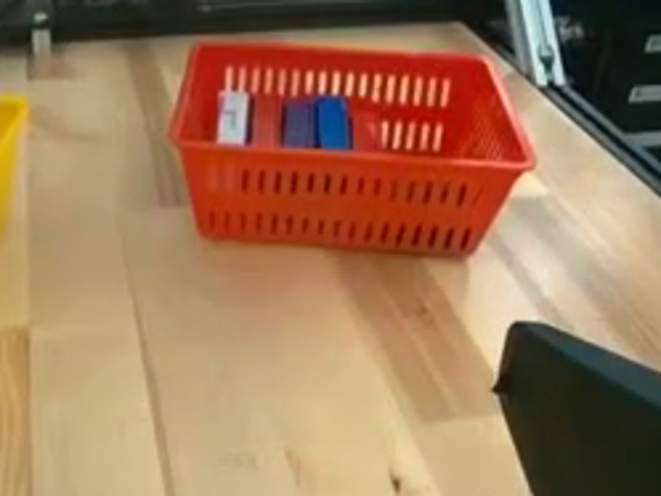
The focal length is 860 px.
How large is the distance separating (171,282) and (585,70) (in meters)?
0.457

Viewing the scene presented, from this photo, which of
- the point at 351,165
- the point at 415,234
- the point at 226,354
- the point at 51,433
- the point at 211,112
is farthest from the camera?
the point at 211,112

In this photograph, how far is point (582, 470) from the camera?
0.097m

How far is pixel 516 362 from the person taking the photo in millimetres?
111

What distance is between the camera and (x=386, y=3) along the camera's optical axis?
0.642 m

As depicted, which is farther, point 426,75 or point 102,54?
point 102,54

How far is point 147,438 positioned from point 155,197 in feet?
0.522

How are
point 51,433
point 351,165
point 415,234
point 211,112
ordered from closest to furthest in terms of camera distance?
point 51,433 → point 351,165 → point 415,234 → point 211,112

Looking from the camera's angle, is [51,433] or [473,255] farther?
[473,255]

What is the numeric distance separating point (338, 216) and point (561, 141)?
0.185m

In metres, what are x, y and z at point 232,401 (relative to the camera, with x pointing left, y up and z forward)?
(0.037, -0.057, 0.321)

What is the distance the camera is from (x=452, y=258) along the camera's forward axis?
41.2 centimetres

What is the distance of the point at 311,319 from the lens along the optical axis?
1.197ft

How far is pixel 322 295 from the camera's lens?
379 millimetres

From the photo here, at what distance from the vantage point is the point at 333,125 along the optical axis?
0.430 metres

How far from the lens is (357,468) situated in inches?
12.01

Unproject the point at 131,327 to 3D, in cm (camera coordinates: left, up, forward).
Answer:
(8.2, -3.3, 34.7)

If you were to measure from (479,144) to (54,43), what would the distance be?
302 millimetres

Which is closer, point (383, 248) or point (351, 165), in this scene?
point (351, 165)

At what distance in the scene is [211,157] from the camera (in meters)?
0.364

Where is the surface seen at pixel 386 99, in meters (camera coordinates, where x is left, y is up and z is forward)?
(-0.028, 0.079, 0.466)

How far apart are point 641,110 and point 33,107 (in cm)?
49.2

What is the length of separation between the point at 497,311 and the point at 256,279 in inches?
4.04
